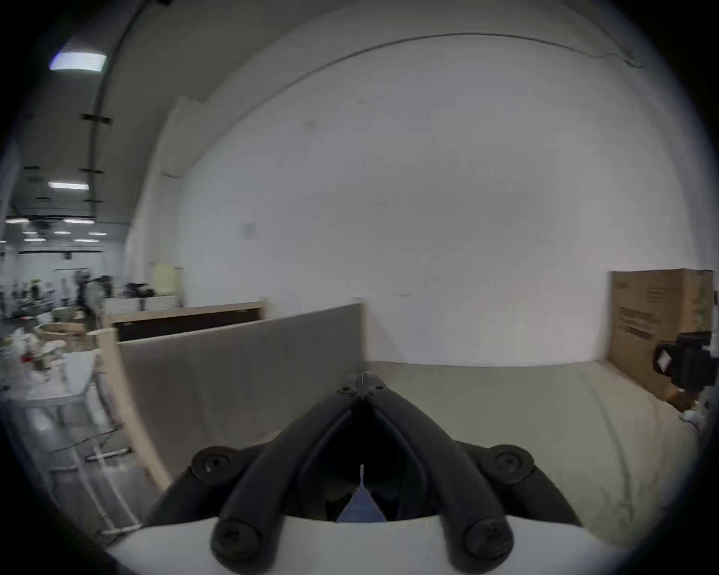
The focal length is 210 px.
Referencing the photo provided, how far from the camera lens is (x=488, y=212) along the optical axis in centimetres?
95.5

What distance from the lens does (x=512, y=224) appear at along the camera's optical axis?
900 mm

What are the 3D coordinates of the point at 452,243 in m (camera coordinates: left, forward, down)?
(-0.498, 1.056, -0.239)

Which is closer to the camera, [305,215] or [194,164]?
[305,215]

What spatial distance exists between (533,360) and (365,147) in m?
1.67

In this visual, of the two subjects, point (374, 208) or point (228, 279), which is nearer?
point (374, 208)

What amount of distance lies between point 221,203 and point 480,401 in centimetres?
300.0

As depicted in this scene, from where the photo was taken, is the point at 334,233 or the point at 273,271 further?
the point at 273,271

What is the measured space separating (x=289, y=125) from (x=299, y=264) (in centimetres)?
143.4

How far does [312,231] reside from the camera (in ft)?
4.82

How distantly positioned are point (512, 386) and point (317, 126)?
220.4 centimetres

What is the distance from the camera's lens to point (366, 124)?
4.107 feet

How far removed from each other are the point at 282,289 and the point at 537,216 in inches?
70.46

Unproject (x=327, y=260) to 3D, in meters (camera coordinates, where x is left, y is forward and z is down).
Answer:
(0.220, 1.418, -0.188)

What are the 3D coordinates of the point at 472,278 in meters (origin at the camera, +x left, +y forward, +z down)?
(-0.586, 1.016, -0.053)

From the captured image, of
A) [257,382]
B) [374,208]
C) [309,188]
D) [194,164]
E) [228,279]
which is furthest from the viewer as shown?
[194,164]

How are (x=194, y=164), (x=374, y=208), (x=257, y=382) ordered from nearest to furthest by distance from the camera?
(x=257, y=382) → (x=374, y=208) → (x=194, y=164)

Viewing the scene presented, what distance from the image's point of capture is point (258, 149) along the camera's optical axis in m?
1.81

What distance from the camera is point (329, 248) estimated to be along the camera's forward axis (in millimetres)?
1408

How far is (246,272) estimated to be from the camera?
1865 mm

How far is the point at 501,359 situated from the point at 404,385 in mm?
553

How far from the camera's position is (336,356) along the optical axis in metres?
0.91

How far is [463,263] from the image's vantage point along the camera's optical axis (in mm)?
1035
